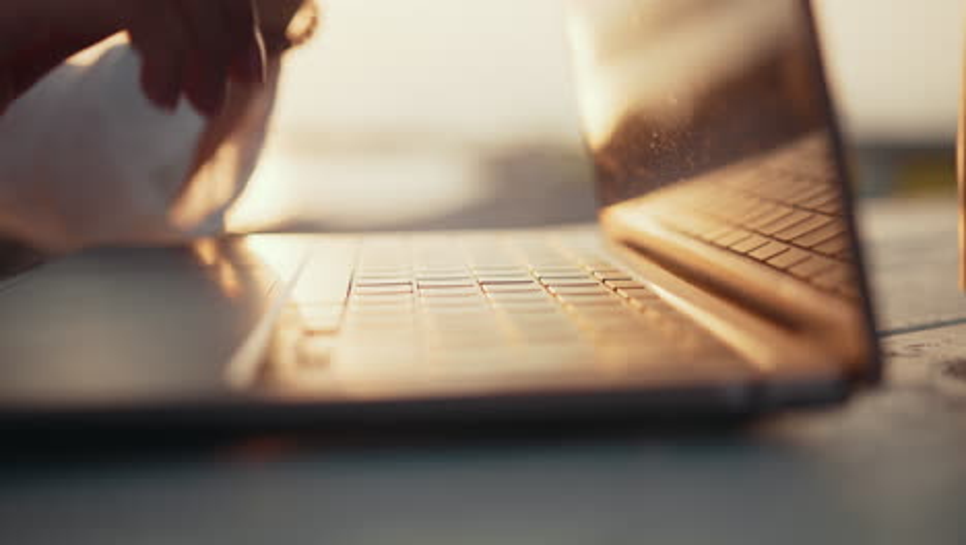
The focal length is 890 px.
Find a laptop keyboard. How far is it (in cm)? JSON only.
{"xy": [494, 304], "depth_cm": 23.2}
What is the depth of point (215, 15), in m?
0.285
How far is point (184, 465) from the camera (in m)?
0.163
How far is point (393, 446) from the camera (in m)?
0.168
